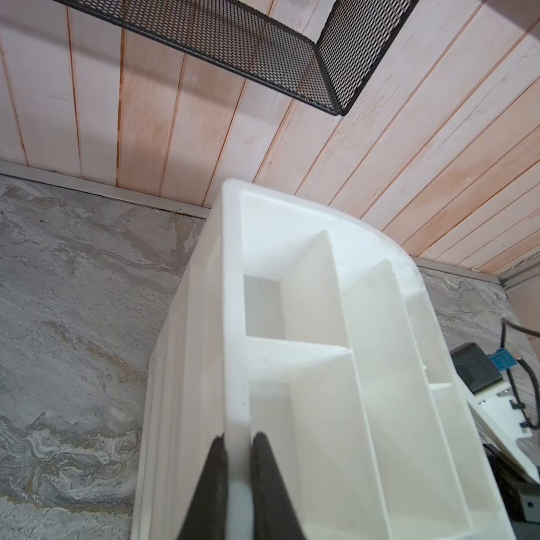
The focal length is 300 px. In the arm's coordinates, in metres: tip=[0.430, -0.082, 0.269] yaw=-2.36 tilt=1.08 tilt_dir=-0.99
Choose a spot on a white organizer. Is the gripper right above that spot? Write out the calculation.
White organizer: pixel (300, 349)
Where the gripper would land: (151, 473)
Error right in the picture: about 0.042 m
Error up in the picture: about 0.044 m
Picture right, in the arm's axes = (cos(yaw), sin(yaw)) = (cos(-2.36), sin(-2.36)) = (-0.710, -0.704)
Picture up, in the arm's axes = (-sin(yaw), cos(yaw)) = (0.704, -0.710)
Move = error right * picture right + error up * picture up = 0.042 * (-0.710, -0.704) + 0.044 * (0.704, -0.710) = (0.001, -0.061) m
Target = tip + move = (0.430, -0.082) + (0.001, -0.061) = (0.431, -0.143) m
Length of the move = sqrt(0.001^2 + (-0.061)^2) = 0.061 m
Lined up (within 0.02 m)? 0.061 >= 0.02, so no
